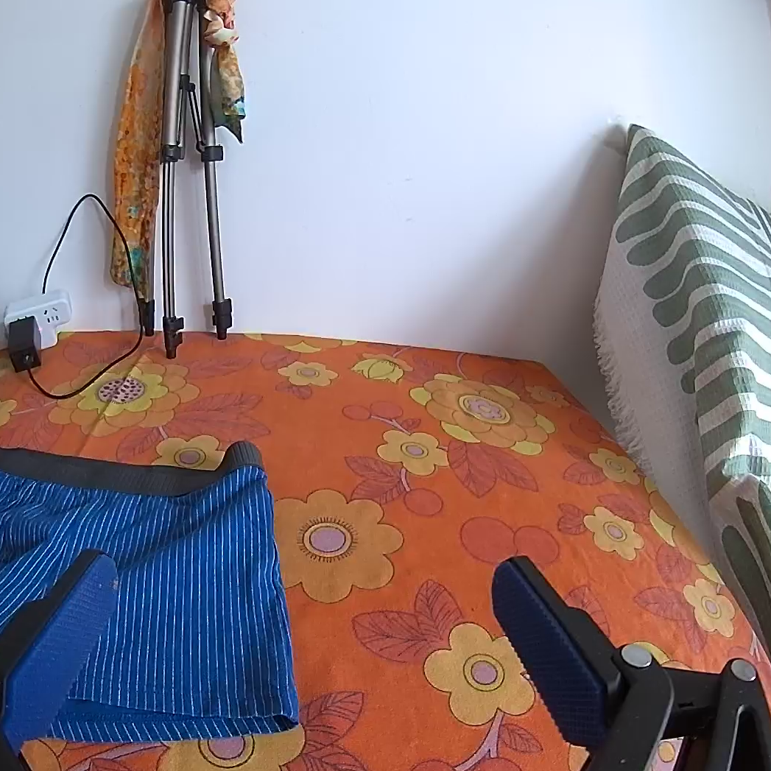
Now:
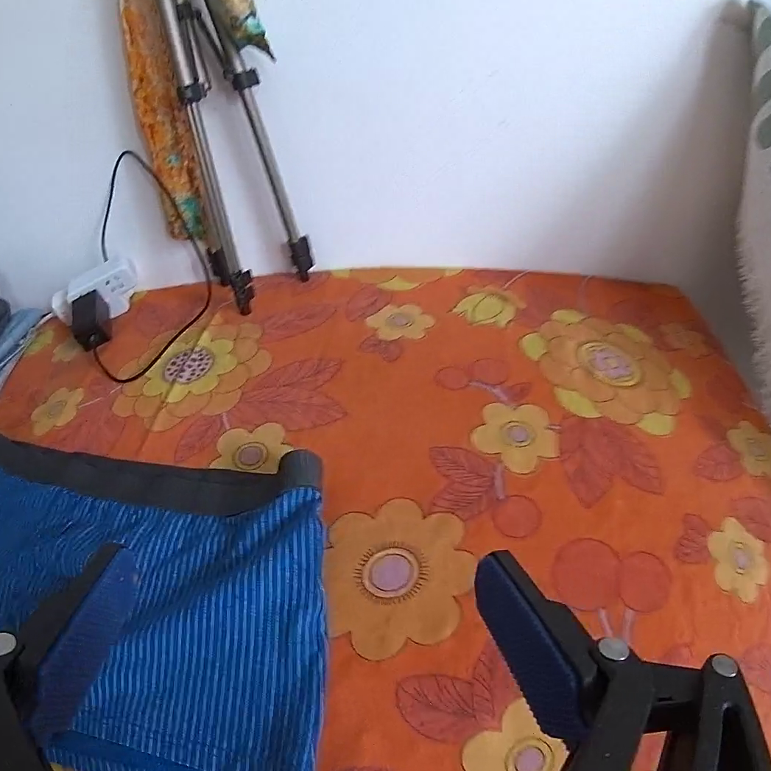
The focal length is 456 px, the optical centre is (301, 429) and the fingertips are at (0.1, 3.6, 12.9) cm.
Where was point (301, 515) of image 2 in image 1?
[251, 488]
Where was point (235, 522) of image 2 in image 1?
[185, 500]
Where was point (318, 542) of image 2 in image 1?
[269, 507]
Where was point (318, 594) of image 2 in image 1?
[273, 549]
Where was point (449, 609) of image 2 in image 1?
[382, 563]
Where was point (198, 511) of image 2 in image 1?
[148, 492]
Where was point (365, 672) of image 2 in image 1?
[321, 612]
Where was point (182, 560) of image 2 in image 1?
[136, 530]
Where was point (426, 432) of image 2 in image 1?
[339, 446]
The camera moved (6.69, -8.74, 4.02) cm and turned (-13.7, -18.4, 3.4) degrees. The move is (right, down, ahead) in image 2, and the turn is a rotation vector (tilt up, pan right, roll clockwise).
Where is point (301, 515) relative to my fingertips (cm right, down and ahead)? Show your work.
In image 1: (251, 488)
Lens distortion: small
Without the rotation = (251, 488) rotated by (13.7, 18.4, -3.4) degrees = (400, 376)
Shift in y = 376 - 515 = -139 px
Pixels from centre = 376 - 429 = -53 px
Depth = (focal length · move down - pixels from centre · move ahead) / shift = (456 · (-8.74) - (-53) · 4.02) / (-139) = (-3985.44 - (-213.06)) / (-139) = -3772.38 / (-139) = 27.1 cm
Right of the camera = (x - centre x) · depth / focal length = (301 - 301) · 27.1 / 456 = 0.0 cm
Down from the camera = (y - centre y) · depth / focal length = (515 - 429) · 27.1 / 456 = 5.1 cm
Offset = (right, down, depth) - fingertips = (0.0, 5.1, 27.1) - (0.1, 3.6, 12.9) = (-0.1, 1.5, 14.2) cm
Between the fingers? no
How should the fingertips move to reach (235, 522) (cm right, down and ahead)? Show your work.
In image 1: (185, 500)
Lens distortion: small
Without the rotation = (185, 500) rotated by (13.7, 18.4, -3.4) degrees = (336, 391)
Shift in y = 391 - 522 = -131 px
Pixels from centre = 391 - 429 = -38 px
Depth = (focal length · move down - pixels from centre · move ahead) / shift = (456 · (-8.74) - (-38) · 4.02) / (-131) = (-3985.44 - (-152.76)) / (-131) = -3832.68 / (-131) = 29.3 cm
Right of the camera ≈ -4.4 cm
Down from the camera ≈ 6.1 cm
Offset = (right, down, depth) - fingertips = (-4.4, 6.1, 29.3) - (0.1, 3.6, 12.9) = (-4.5, 2.5, 16.4) cm
Between the fingers? no
